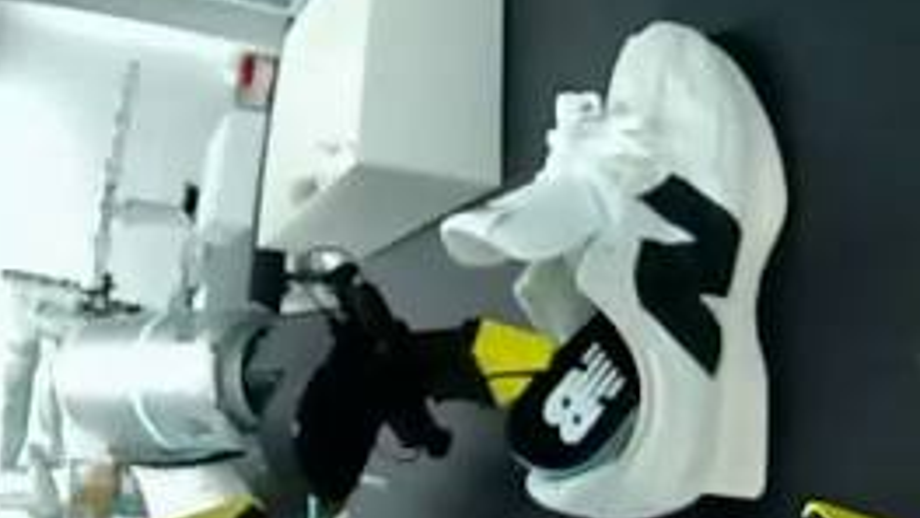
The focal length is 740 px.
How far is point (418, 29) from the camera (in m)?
0.647
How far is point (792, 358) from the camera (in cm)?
37.5
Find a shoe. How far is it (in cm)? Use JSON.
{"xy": [652, 215], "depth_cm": 38.0}
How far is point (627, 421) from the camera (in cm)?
36.0
